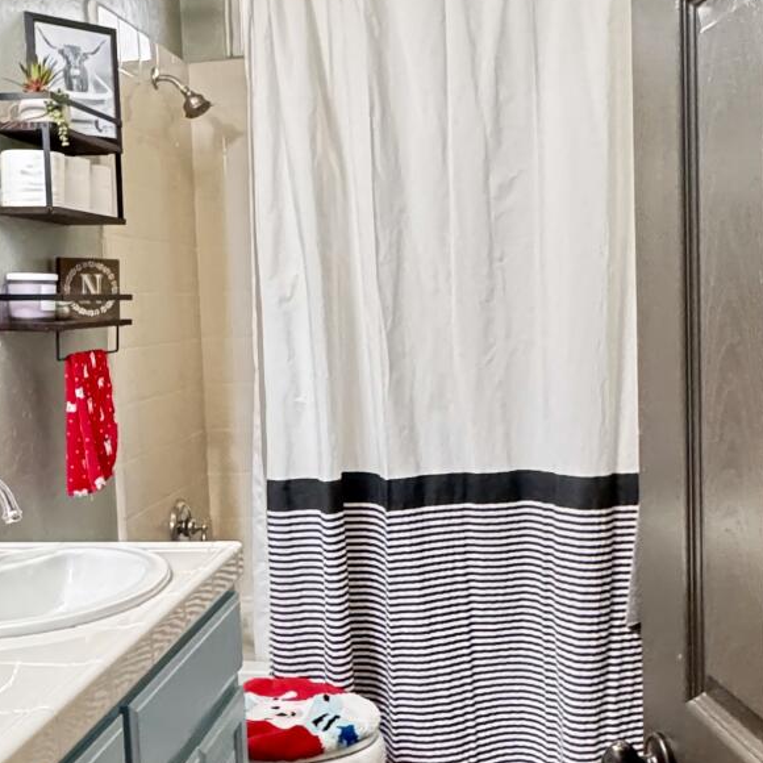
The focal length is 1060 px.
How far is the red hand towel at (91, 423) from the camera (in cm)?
241.1
